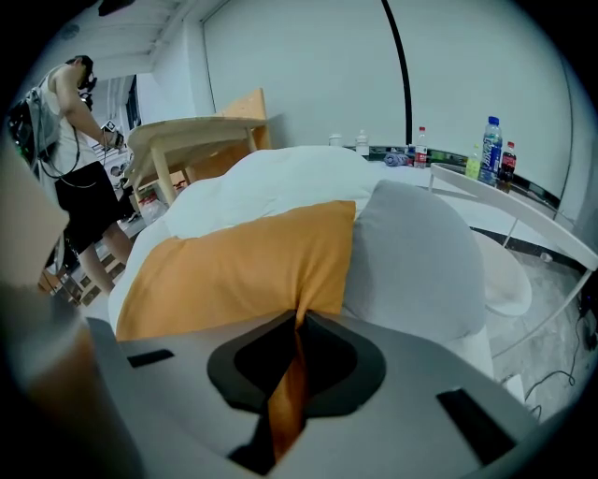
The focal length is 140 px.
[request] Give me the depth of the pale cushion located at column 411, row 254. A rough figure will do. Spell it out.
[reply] one hundred thirty-five millimetres
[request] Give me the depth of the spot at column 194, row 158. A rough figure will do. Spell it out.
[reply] nine hundred sixty-six millimetres
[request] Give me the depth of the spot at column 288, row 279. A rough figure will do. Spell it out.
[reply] one hundred seventeen millimetres
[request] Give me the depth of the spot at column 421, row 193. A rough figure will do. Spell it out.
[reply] one hundred seventy-one millimetres
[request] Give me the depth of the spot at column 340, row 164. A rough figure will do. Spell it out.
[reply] two hundred sixty-nine millimetres
